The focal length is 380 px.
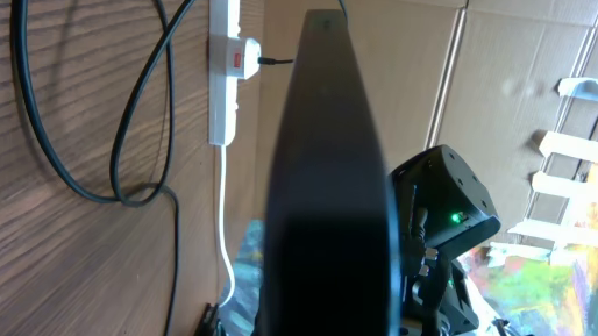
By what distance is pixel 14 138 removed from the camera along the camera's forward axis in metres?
0.196

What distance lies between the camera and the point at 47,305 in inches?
9.41

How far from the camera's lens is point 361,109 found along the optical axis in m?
0.069

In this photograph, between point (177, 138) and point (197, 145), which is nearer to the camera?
point (177, 138)

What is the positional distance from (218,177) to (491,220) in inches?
17.35

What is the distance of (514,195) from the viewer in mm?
974

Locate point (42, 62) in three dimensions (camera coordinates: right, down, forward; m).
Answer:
(-0.135, -0.056, 0.208)

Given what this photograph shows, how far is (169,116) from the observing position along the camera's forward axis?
1.262 feet

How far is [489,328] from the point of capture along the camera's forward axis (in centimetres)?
32.2

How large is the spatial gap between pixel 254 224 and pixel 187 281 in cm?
56.2

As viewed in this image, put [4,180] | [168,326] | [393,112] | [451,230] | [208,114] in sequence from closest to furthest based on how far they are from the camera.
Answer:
[4,180] < [451,230] < [168,326] < [208,114] < [393,112]

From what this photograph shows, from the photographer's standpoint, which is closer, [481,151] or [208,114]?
[208,114]

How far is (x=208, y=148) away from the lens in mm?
538

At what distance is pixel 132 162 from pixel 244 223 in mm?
618

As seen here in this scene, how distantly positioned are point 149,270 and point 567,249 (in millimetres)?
1133

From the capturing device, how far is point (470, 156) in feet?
3.081

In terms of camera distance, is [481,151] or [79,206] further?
[481,151]

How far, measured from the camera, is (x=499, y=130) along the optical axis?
906mm

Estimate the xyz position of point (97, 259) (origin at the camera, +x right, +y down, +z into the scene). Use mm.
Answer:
(-147, 67, 288)

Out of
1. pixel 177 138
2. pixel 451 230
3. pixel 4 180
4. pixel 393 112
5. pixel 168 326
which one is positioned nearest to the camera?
pixel 4 180

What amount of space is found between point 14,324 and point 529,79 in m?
0.991

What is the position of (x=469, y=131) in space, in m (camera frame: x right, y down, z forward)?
(0.427, -0.090, 0.914)

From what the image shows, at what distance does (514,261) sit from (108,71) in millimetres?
1150
